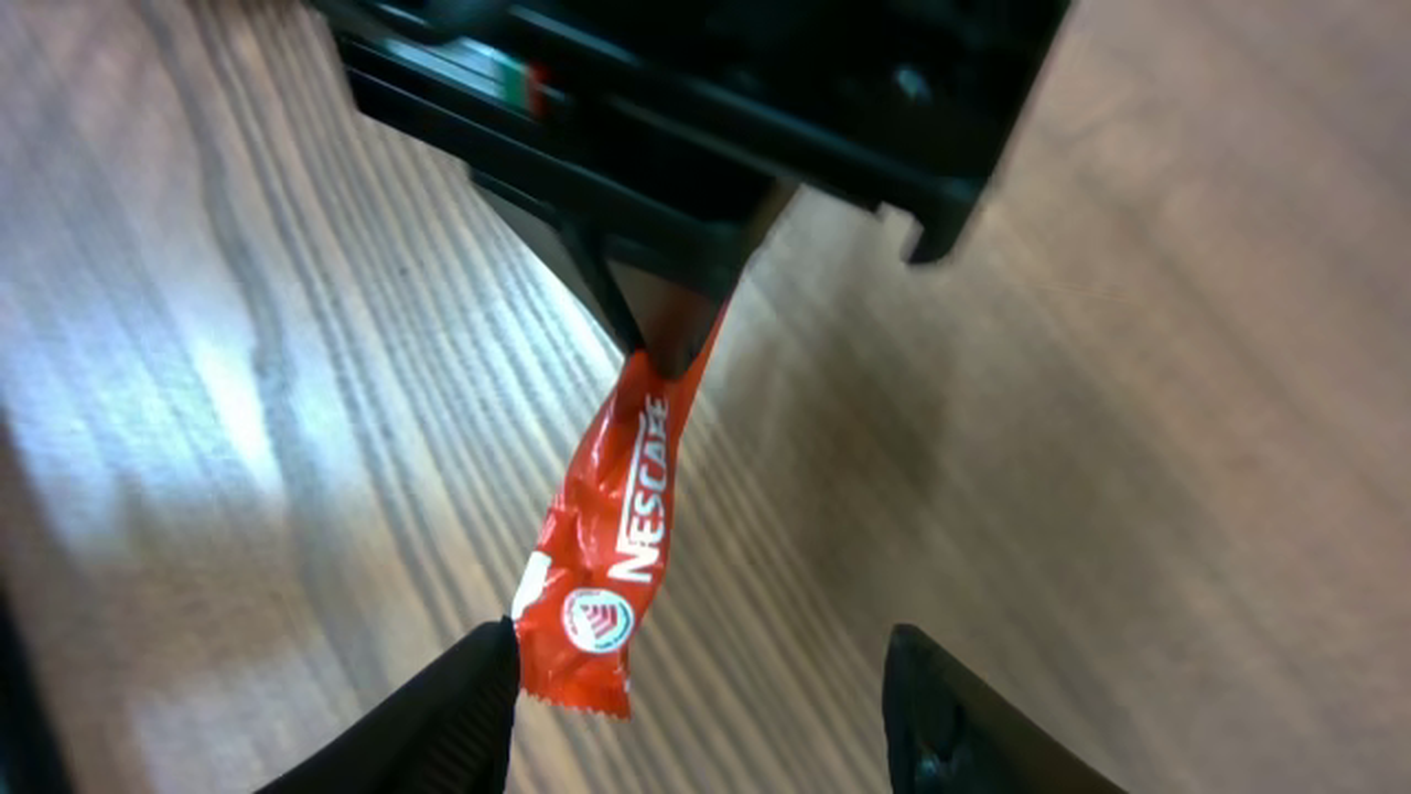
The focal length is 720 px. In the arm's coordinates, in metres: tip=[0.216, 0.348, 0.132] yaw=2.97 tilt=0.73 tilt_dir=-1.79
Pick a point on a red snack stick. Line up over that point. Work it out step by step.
Red snack stick: at (589, 609)
Going straight down, the gripper lands at: (683, 635)
Error right in the image ≈ -0.021 m
Error up in the image ≈ 0.008 m
Image right, in the arm's axes = (cos(yaw), sin(yaw)) = (cos(2.97), sin(2.97)) = (-0.985, 0.171)
Image up, in the arm's axes = (-sin(yaw), cos(yaw)) = (-0.171, -0.985)
Move = error right × image right + error up × image up = -0.021 × (-0.985, 0.171) + 0.008 × (-0.171, -0.985) = (0.019, -0.011) m
New position = tip + move = (0.216, 0.348) + (0.019, -0.011) = (0.235, 0.337) m
Distance to move = √(0.019² + (-0.011)²) = 0.022 m
Already lined up (within 0.02 m)? 0.022 ≥ 0.02, so no
